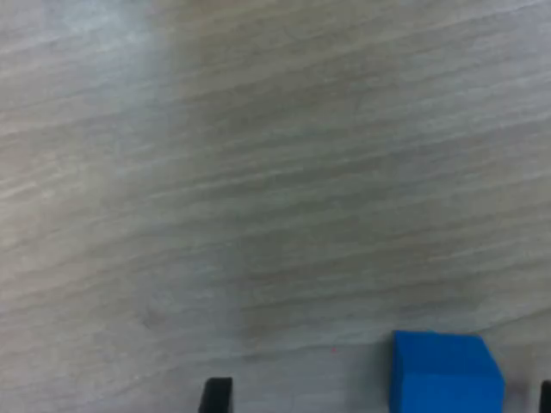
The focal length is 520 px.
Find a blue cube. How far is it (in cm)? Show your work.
Location: (448, 373)
Endpoints: (392, 372), (500, 372)
Size in the image = 500 - 392 = 108 px
Real size ≈ 2.9 cm
Distance = focal length × real size / size in the image = 520 × 2.9 / 108 = 14.0 cm
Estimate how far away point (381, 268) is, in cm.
15.7
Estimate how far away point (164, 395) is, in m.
0.174
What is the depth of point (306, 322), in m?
0.163
